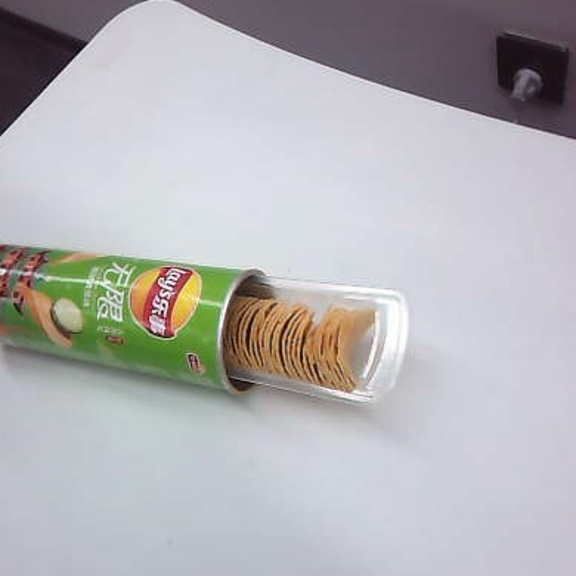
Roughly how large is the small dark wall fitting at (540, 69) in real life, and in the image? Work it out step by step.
True span ≈ 8.7 cm
Endpoints: (497, 63), (567, 74)
Span in pixels = √((567 - 497)² + (74 - 63)²) = 71 px
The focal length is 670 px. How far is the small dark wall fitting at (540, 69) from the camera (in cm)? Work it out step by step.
Depth = focal length · true span / span in pixels = 670 · 8.7 / 71 = 82.1 cm
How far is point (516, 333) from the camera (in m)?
0.358
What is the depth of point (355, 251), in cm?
41.7
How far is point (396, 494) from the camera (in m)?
0.340
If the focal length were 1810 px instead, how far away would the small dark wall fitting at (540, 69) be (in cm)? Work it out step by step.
Depth = focal length · true span / span in pixels = 1810 · 8.7 / 71 = 221.8 cm
